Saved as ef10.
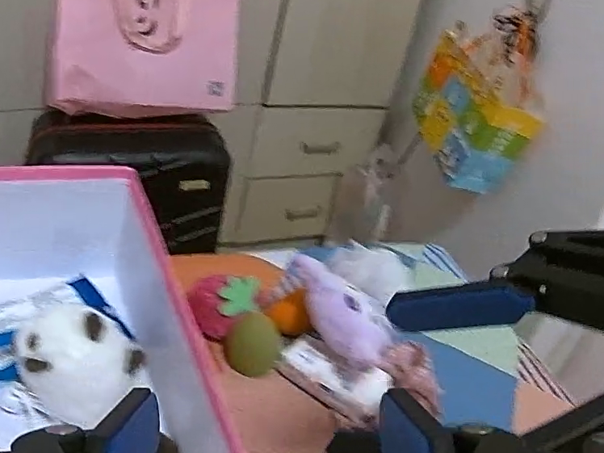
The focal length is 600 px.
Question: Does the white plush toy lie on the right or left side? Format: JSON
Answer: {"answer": "left"}

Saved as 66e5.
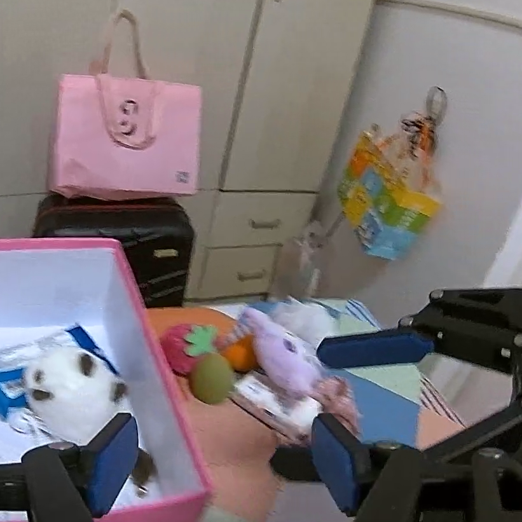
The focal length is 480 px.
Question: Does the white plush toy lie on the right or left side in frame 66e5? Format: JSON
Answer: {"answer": "left"}

